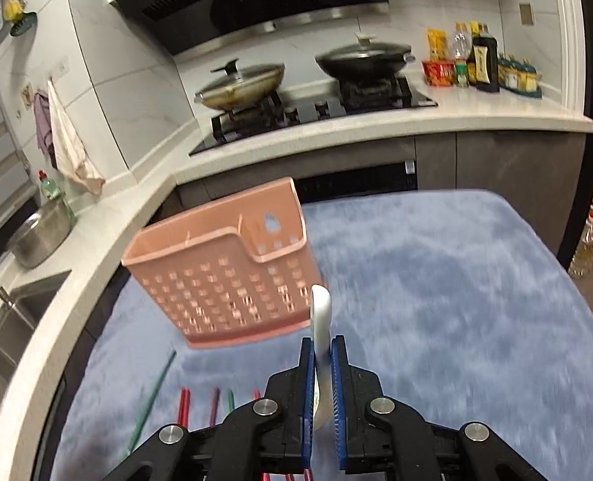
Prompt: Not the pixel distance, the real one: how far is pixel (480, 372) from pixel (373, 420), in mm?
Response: Approximately 215 millimetres.

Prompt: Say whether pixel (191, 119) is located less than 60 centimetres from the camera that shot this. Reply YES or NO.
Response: NO

